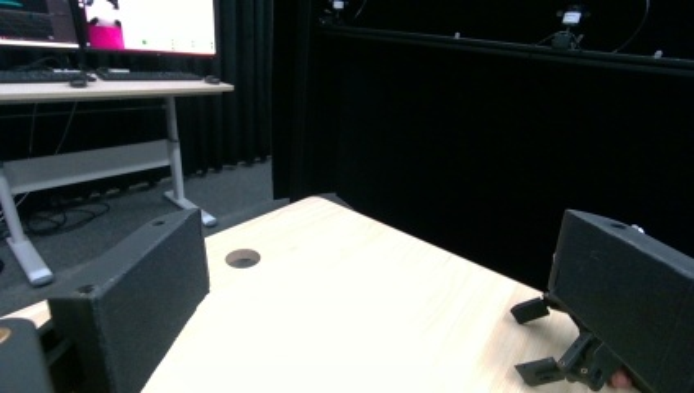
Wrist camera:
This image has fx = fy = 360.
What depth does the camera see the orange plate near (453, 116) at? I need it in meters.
not found

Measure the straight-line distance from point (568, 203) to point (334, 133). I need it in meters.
1.1

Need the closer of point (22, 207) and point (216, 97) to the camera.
point (22, 207)

